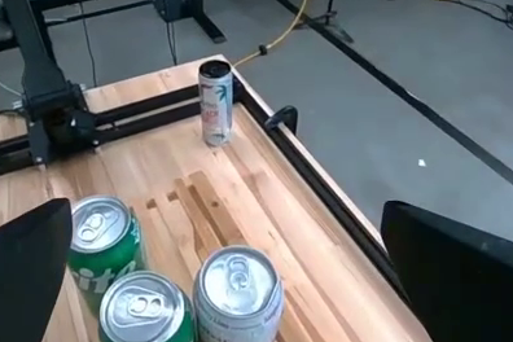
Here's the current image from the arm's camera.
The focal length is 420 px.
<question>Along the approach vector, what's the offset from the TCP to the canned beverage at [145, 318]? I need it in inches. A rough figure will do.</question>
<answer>Around 5in forward.</answer>
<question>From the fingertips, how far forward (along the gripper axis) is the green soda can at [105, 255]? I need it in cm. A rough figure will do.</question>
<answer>Approx. 17cm.</answer>
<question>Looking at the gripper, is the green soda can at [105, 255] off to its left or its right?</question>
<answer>Looks like left.</answer>
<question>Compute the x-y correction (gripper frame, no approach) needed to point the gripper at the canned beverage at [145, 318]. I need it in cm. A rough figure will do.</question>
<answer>It's 5cm left and 15cm down.</answer>
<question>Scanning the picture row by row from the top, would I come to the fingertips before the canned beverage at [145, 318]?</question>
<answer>Yes.</answer>
